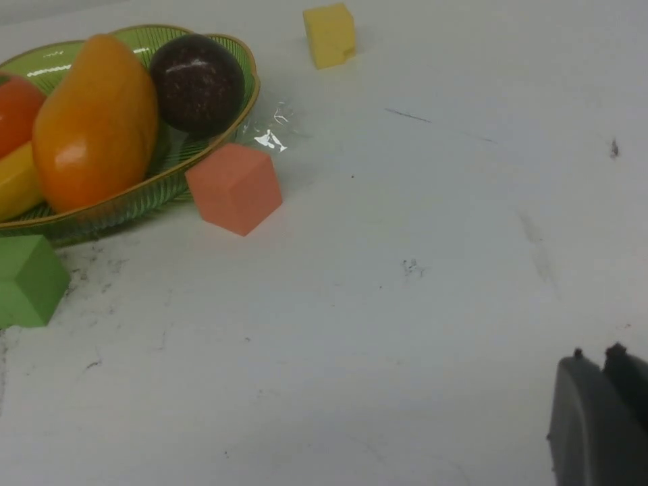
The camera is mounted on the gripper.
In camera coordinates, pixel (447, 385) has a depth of 26.4 centimetres.
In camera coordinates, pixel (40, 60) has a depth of 49.3 centimetres.
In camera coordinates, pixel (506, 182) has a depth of 36.0 centimetres.
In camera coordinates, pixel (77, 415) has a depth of 28.6 centimetres.
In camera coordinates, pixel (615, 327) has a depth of 27.3 centimetres.
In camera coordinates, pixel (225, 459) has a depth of 25.6 centimetres.
